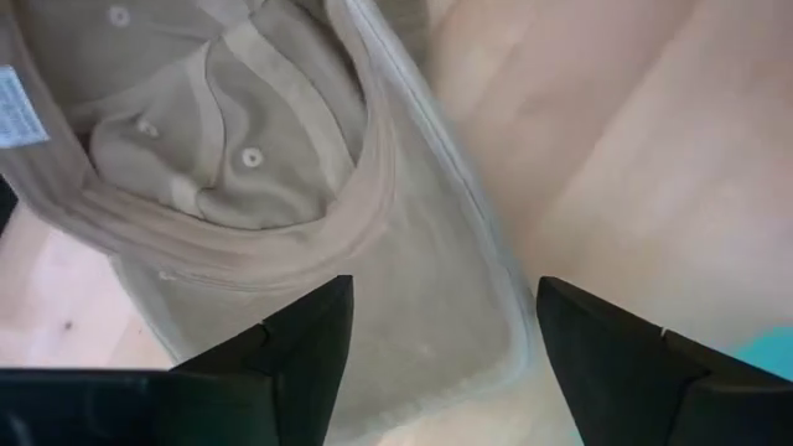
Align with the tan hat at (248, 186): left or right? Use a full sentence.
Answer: Horizontally, the tan hat at (248, 186) is offset from the gripper to the left.
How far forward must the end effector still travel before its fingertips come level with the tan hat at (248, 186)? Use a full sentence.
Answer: Along where the gripper points, the separation between its tips and the tan hat at (248, 186) is 7.7 cm.
